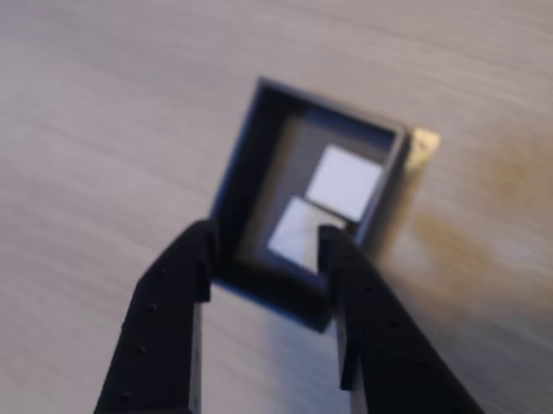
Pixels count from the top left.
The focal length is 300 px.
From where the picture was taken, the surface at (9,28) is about 0.16m away.
